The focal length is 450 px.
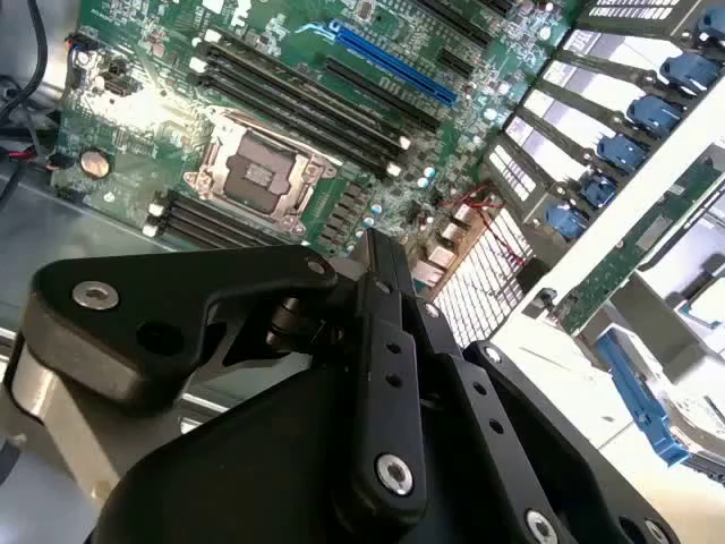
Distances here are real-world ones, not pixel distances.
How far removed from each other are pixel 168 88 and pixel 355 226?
16.7 centimetres

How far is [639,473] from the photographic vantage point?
0.586m

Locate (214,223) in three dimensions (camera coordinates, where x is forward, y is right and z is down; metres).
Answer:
(0.363, -0.119, -0.038)

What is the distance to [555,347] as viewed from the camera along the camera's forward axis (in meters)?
0.456

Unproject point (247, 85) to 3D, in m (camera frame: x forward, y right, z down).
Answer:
(0.307, -0.078, -0.128)

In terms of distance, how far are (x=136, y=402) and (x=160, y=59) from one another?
1.003ft

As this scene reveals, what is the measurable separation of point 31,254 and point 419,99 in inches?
11.13

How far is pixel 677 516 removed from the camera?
2.080 feet

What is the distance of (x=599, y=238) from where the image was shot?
0.203m

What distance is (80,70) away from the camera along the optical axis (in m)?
0.305

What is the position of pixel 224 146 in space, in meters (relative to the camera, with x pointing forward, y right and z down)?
(0.329, -0.101, -0.092)

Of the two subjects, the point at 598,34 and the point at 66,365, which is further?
the point at 598,34

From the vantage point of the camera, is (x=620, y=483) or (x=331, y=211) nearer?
(x=620, y=483)

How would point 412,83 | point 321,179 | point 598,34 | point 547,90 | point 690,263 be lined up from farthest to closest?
point 690,263 > point 321,179 > point 412,83 > point 547,90 > point 598,34

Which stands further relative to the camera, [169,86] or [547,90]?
[169,86]

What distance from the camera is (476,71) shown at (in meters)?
0.305

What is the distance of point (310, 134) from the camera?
324 mm

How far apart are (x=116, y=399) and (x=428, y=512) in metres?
0.049

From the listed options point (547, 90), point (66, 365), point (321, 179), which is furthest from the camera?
point (321, 179)

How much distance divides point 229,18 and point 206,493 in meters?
0.309

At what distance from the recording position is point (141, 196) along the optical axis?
1.156 ft

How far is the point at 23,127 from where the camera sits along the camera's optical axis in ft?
1.094
